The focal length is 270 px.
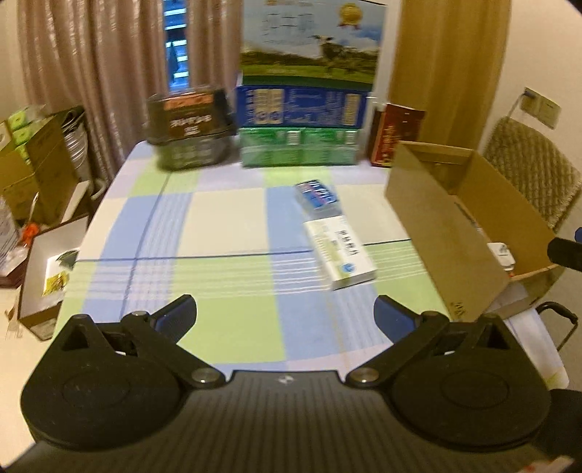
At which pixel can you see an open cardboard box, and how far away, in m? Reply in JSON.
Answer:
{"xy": [458, 218], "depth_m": 0.311}

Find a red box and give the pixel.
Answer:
[395,135]

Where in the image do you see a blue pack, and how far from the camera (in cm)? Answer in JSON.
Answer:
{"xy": [317, 195], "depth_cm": 48.1}

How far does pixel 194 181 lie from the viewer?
54.8 centimetres

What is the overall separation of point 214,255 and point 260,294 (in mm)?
101

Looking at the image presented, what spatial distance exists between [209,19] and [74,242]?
1.248 metres

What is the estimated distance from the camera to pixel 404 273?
398 mm

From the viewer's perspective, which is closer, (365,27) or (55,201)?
(365,27)

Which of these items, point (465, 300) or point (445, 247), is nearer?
point (465, 300)

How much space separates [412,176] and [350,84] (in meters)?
0.231

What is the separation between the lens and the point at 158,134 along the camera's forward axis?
0.491 metres

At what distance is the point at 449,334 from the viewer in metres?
0.078

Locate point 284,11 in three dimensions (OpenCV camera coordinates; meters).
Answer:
(-0.002, -0.396, 0.369)

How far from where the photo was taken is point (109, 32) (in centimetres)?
90.3

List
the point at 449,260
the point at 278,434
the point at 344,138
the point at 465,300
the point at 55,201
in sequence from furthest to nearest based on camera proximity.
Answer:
1. the point at 55,201
2. the point at 344,138
3. the point at 449,260
4. the point at 465,300
5. the point at 278,434

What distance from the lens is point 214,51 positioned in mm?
1190

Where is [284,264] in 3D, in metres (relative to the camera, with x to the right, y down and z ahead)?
(-0.001, 0.048, 0.405)

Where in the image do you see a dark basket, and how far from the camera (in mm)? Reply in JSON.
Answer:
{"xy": [193, 127], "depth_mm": 505}

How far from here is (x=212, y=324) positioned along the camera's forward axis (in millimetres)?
324

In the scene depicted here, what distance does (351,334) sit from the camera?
0.321 m

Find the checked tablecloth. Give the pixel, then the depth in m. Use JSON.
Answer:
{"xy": [226, 226], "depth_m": 0.457}

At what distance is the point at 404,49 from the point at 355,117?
34.8 centimetres
